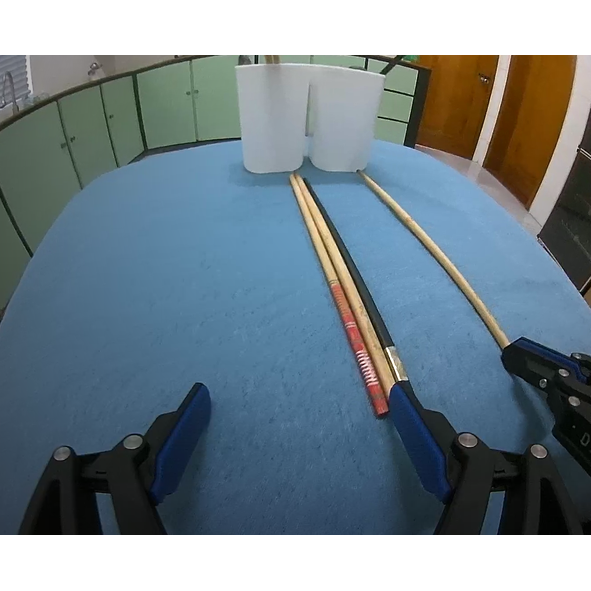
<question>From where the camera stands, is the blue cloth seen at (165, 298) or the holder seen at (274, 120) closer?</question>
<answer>The blue cloth.</answer>
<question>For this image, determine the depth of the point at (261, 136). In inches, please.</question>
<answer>9.4 inches.</answer>
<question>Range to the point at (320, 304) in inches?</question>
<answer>6.3 inches.</answer>
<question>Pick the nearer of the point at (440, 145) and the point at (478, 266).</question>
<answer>The point at (478, 266).</answer>
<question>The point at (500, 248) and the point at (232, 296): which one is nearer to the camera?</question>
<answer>The point at (232, 296).</answer>
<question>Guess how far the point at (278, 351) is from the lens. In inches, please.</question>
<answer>5.4 inches.</answer>
